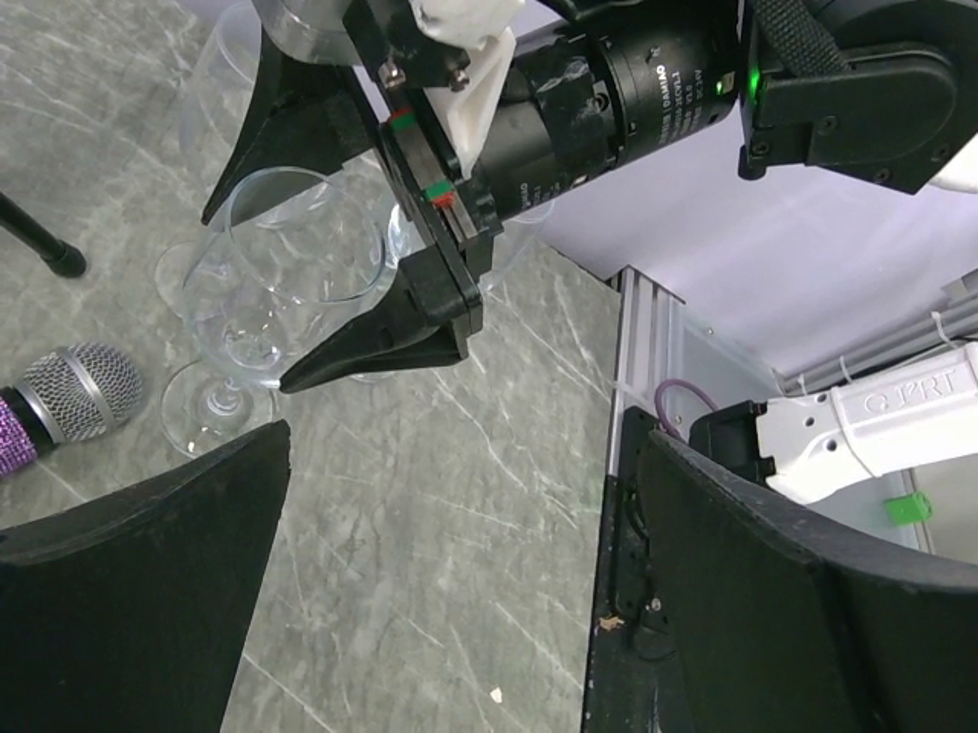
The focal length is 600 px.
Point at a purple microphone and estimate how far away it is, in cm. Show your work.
Pixel: (80, 390)
Edge pixels: (41, 358), (76, 440)
Apparent size = sqrt((76 - 41)^2 + (440 - 358)^2) = 89 px
Physical size: about 4.5 cm
Depth = focal length * physical size / apparent size = 600 * 4.5 / 89 = 30.3 cm
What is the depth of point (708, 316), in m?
0.737
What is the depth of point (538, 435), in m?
0.516
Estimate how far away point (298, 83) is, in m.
0.204
